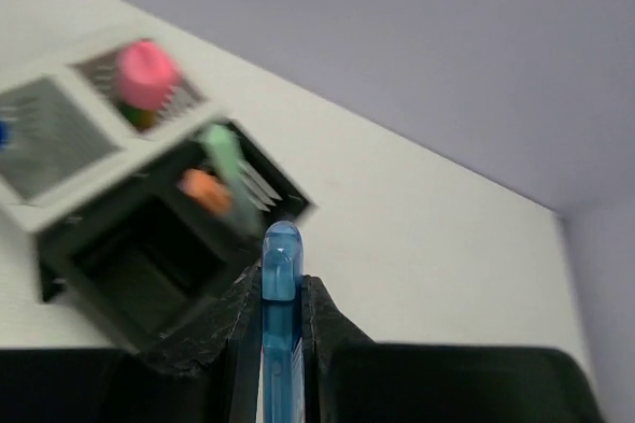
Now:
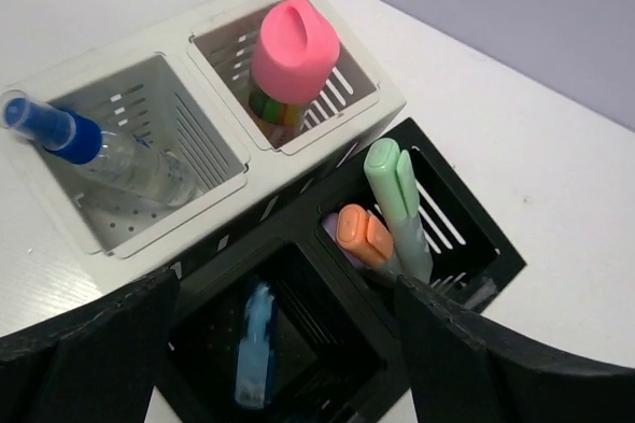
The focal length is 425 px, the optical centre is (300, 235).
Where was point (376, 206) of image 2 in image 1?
[214, 170]
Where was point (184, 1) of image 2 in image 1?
[48, 38]
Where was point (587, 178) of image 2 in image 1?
[375, 165]
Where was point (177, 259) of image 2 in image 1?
[77, 209]
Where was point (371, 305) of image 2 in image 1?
[214, 230]
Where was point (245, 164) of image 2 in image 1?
[118, 146]
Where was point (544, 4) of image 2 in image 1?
[325, 46]
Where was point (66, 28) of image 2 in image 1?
out of view
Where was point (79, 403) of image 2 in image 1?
on the gripper
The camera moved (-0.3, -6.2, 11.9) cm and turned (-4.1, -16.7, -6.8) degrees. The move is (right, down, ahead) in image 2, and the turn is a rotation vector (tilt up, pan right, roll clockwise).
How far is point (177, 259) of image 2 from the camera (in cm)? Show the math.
Same point in image 1: (77, 209)
Lens distortion: small
Without the rotation = (77, 209) rotated by (4.1, 16.7, 6.8) degrees = (222, 165)
Disparity in y = 165 − 259 = -94 px
Pixels from centre = 165 − 235 = -70 px
Depth = (focal length × move down − pixels from centre × move ahead) / disparity = (425 × (-6.2) − (-70) × 11.9) / (-94) = (-2635 − (-833)) / (-94) = -1802 / (-94) = 19.2 cm
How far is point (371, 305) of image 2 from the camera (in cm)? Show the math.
Same point in image 1: (214, 230)
Lens distortion: small
Without the rotation = (214, 230) rotated by (4.1, 16.7, 6.8) degrees = (342, 197)
Disparity in y = 197 − 305 = -108 px
Pixels from centre = 197 − 235 = -38 px
Depth = (focal length × move down − pixels from centre × move ahead) / disparity = (425 × (-6.2) − (-38) × 11.9) / (-108) = (-2635 − (-452.2)) / (-108) = -2182.8 / (-108) = 20.2 cm
